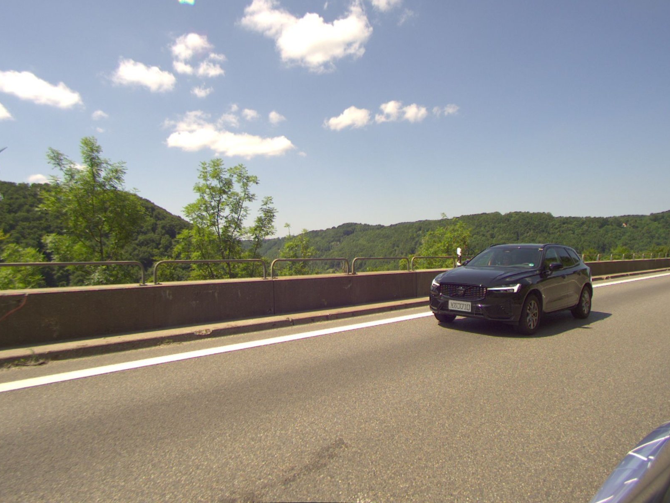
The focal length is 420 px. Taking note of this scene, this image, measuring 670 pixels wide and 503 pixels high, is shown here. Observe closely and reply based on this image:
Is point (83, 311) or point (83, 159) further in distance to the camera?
point (83, 159)

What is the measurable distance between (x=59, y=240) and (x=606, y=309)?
15.6m

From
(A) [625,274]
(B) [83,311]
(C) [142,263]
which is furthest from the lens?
(A) [625,274]

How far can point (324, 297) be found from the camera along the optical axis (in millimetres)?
9544

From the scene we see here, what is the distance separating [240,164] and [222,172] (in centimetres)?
72

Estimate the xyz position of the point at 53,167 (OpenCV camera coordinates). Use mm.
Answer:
(-8624, -2485, 12186)

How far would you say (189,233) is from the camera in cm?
1496

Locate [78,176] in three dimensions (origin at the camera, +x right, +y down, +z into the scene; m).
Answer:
(-7.82, -2.19, 12.15)

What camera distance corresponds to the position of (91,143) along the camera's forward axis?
12320mm

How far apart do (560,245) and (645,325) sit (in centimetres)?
208

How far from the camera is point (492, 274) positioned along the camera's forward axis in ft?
25.1

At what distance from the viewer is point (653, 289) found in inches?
635

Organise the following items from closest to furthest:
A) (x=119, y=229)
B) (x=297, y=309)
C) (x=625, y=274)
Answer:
(x=297, y=309)
(x=119, y=229)
(x=625, y=274)

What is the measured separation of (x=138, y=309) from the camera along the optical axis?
667 cm

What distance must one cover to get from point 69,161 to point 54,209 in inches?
61.8

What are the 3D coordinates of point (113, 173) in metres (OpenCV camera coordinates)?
(-7.54, -2.56, 13.67)

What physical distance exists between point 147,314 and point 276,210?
957 cm

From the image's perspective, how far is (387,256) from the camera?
1139 cm

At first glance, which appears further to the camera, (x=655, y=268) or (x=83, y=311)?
(x=655, y=268)

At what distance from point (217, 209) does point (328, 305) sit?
6867mm

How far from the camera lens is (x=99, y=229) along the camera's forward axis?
1296 centimetres

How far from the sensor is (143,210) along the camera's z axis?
46.2 ft

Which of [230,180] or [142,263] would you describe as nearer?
[142,263]
